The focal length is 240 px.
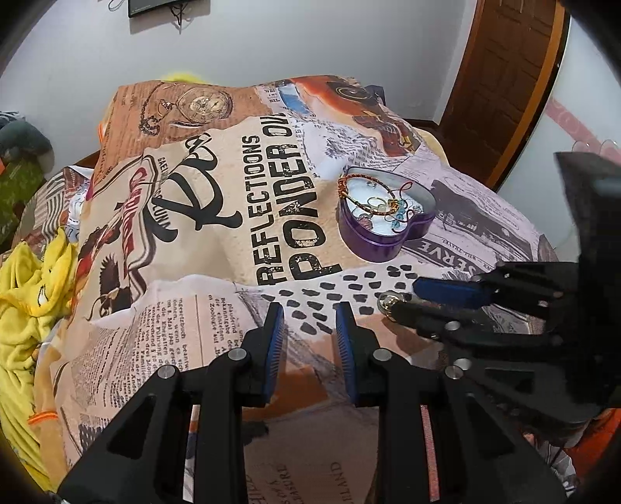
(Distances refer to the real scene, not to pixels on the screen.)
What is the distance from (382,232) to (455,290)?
82 millimetres

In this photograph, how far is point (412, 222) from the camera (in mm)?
203

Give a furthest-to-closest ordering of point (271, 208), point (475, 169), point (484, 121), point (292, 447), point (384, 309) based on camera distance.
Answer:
1. point (475, 169)
2. point (484, 121)
3. point (271, 208)
4. point (384, 309)
5. point (292, 447)

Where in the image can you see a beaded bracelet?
[363,192]

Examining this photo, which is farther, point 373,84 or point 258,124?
point 373,84

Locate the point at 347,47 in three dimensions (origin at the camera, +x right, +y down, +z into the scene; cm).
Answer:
(22.8, -125.2, 106.2)

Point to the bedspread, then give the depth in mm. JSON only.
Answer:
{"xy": [233, 217], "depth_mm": 220}

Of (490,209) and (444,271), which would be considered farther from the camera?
(490,209)

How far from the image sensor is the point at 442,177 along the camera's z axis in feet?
0.950

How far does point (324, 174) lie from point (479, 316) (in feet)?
0.701

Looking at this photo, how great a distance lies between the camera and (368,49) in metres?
1.102

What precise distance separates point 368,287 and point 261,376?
0.135 m

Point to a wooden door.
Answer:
(505,78)

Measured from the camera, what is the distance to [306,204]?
9.01 inches

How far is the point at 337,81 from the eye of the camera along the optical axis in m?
0.608

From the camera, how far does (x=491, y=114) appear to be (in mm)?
1210

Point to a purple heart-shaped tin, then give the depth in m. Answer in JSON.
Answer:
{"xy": [384, 217], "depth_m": 0.207}

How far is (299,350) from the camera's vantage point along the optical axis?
5.29 inches

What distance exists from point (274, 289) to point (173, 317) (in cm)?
7.8

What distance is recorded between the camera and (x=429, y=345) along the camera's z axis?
15.5 centimetres

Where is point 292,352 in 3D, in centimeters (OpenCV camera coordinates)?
(-1.1, 6.1, 13.3)
